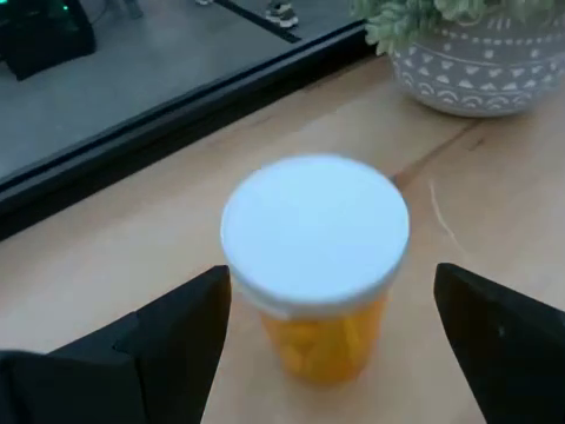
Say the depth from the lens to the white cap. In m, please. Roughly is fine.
0.09
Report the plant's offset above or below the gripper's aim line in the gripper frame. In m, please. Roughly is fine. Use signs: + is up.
0.08
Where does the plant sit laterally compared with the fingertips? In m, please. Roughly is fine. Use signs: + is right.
0.03
